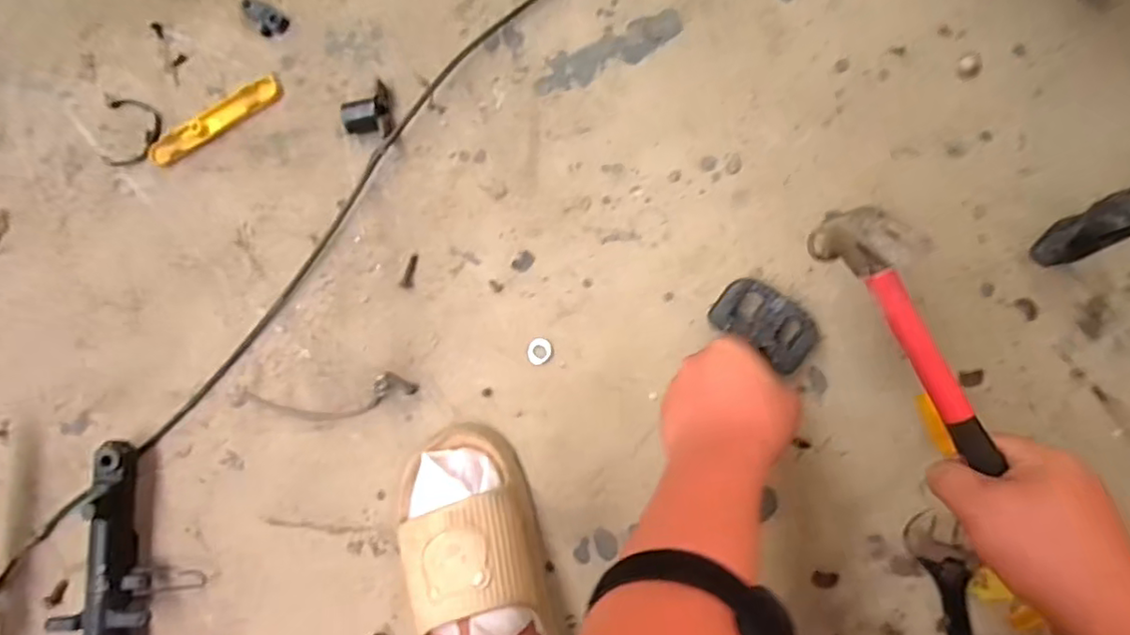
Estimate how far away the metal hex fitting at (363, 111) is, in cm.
60.8
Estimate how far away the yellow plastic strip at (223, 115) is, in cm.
63.8
